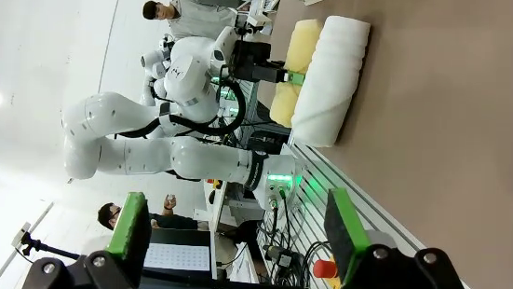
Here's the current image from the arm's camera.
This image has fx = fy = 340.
Lengthwise, the white roll seen at (329,88) comes in at around 0.213 meters.
The span of the white roll seen at (329,88) from edge to edge is 0.081 meters.
The distance from the camera to the white roll seen at (329,88) is 0.510 meters.
